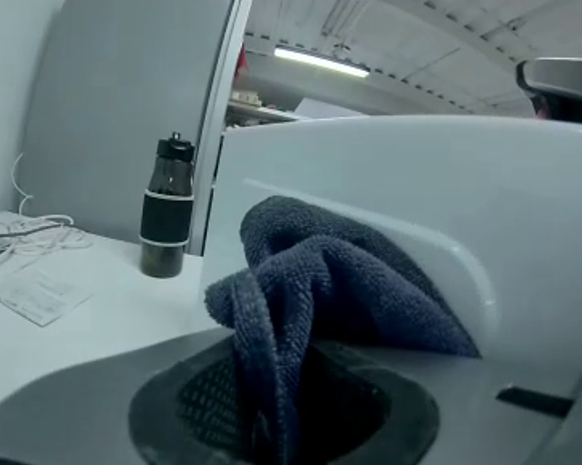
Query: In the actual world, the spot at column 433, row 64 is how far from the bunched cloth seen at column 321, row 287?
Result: 3.7 metres
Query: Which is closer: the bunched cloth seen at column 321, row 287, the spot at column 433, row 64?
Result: the bunched cloth seen at column 321, row 287
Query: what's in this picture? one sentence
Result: A dark blue-grey towel is bunched up partly inside a dark round opening, with a bottle and some white cables on a white surface to the left and a ceiling light above.
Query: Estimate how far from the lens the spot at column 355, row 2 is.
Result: 1.8 metres
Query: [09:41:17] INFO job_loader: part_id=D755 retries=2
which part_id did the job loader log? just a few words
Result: part_id D755
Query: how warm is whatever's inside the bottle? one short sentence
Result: I can't tell its temperature from a photo.
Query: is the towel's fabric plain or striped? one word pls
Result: Plain
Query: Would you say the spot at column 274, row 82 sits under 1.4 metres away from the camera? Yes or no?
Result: no
